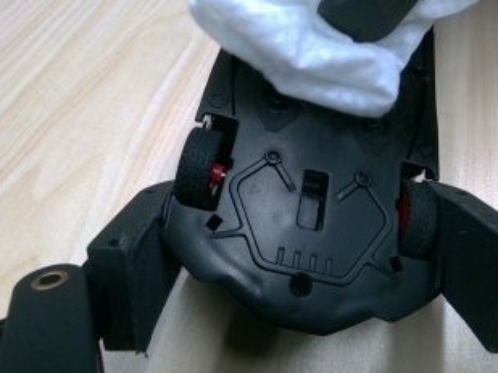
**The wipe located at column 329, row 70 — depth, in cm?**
About 8.3 cm.

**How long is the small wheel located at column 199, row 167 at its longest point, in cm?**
About 1.9 cm.

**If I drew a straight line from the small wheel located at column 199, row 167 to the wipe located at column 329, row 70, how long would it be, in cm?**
About 3.8 cm.

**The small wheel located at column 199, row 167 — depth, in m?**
About 0.079 m.

